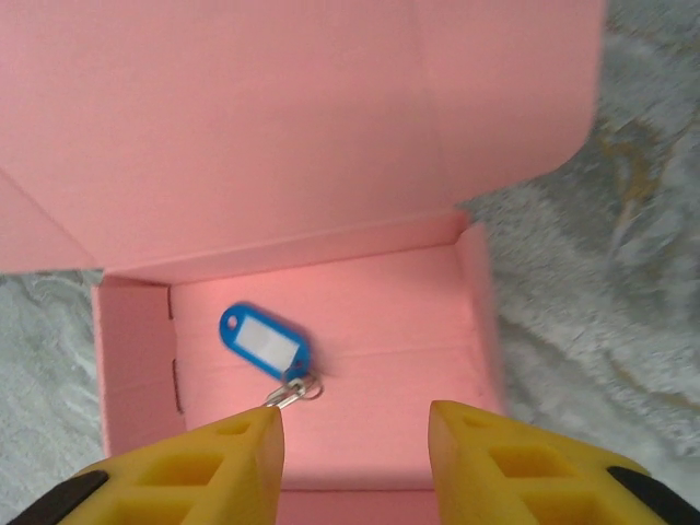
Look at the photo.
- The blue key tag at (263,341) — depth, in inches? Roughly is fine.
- 8 inches
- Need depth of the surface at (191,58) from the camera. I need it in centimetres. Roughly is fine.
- 10 centimetres
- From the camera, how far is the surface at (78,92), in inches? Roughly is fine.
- 4 inches
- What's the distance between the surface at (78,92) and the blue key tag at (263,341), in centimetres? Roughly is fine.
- 12 centimetres
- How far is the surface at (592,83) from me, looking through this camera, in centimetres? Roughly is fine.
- 10 centimetres
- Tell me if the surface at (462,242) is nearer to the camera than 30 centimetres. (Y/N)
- Y
